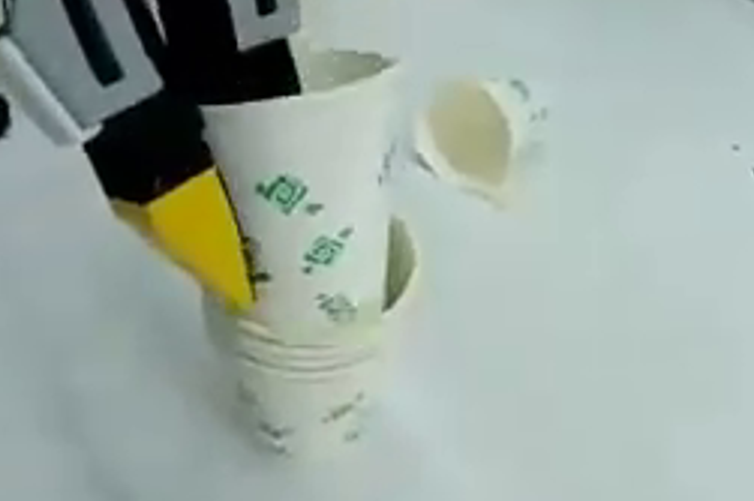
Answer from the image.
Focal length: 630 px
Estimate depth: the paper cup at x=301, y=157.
0.162 metres
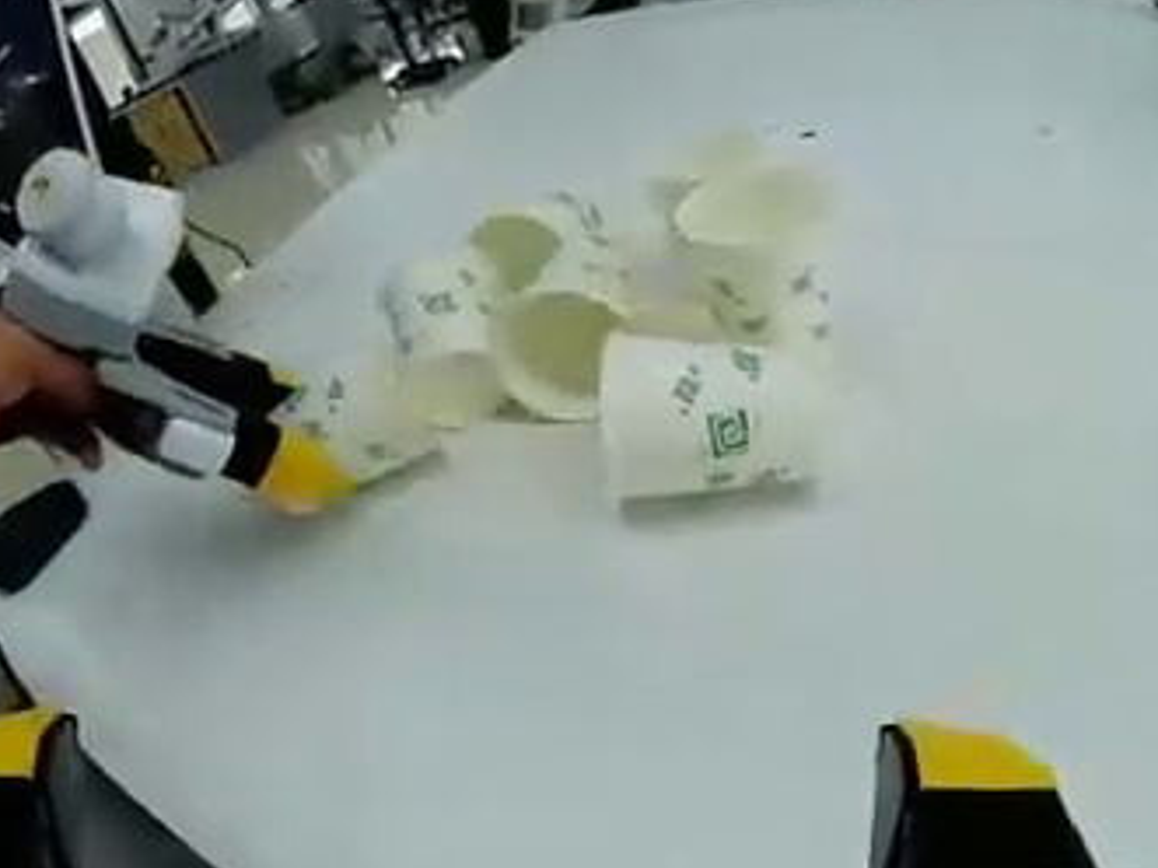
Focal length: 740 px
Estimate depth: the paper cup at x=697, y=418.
0.263 metres
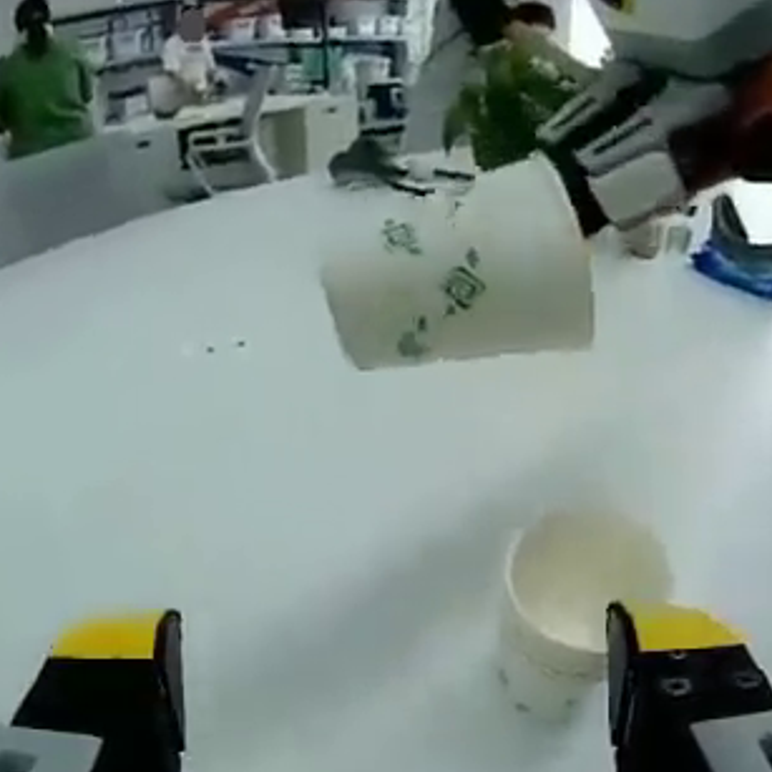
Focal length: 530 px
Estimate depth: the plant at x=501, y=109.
0.716 metres
